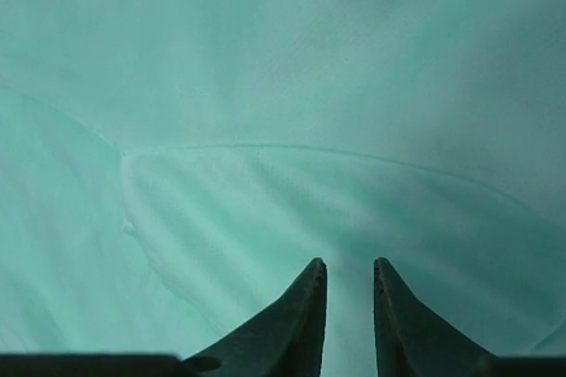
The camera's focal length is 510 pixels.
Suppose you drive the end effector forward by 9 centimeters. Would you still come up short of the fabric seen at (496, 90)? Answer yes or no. no
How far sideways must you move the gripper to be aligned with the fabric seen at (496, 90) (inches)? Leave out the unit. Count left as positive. -1.6
